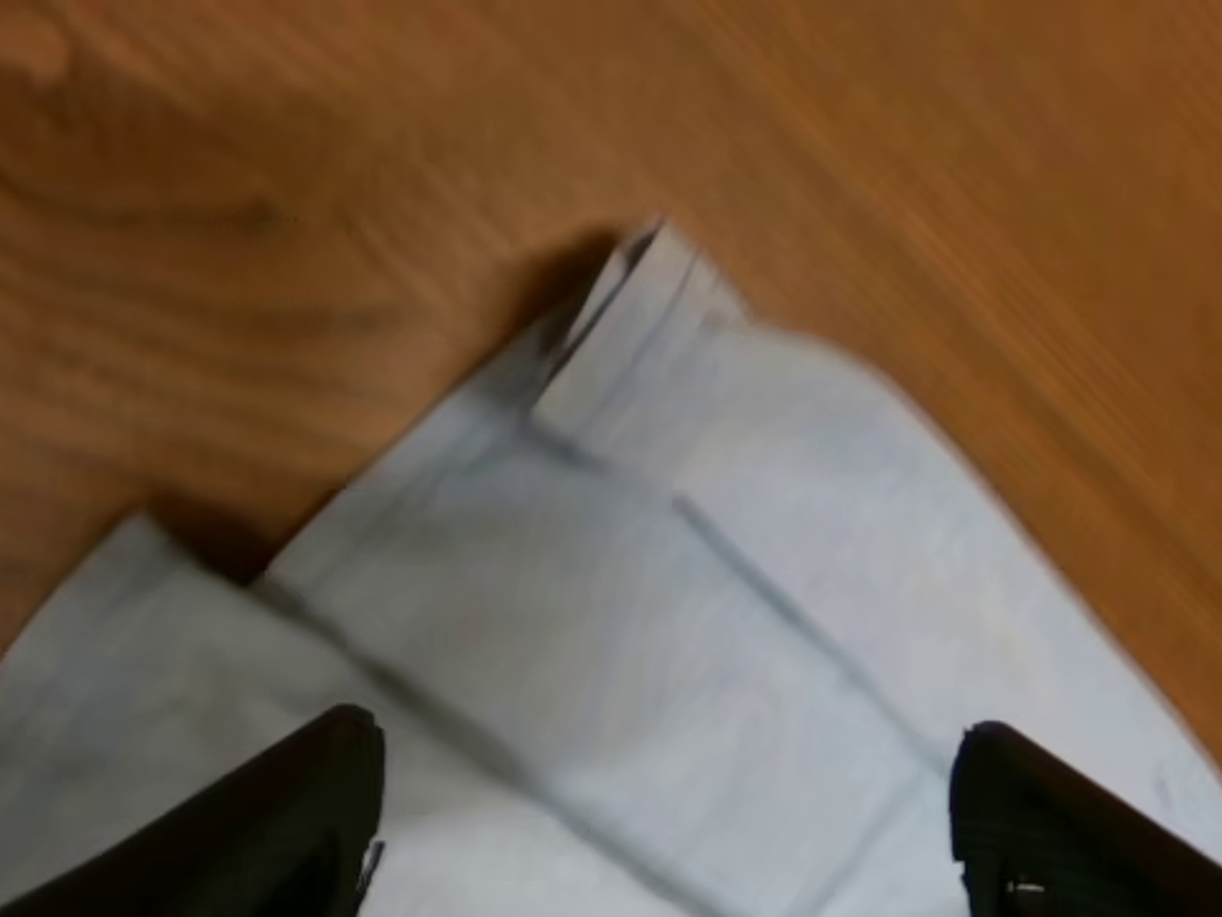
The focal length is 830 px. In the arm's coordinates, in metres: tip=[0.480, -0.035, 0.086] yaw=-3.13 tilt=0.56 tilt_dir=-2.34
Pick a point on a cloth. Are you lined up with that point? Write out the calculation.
Cloth: at (675, 597)
Where the gripper would land: (497, 586)
Error right in the picture ≈ 0.042 m
Error up in the picture ≈ -0.005 m
Picture right, in the arm's axes = (cos(yaw), sin(yaw)) = (cos(-3.13), sin(-3.13)) = (-1.000, -0.012)
Picture up, in the arm's axes = (-sin(yaw), cos(yaw)) = (0.012, -1.000)
Move = error right * picture right + error up * picture up = 0.042 * (-1.000, -0.012) + (-0.005) * (0.012, -1.000) = (-0.042, 0.004) m
New position = tip + move = (0.480, -0.035) + (-0.042, 0.004) = (0.438, -0.031) m
Distance to move = sqrt((-0.042)^2 + 0.004^2) = 0.042 m
Lined up (within 0.02 m)? 0.042 >= 0.02, so no
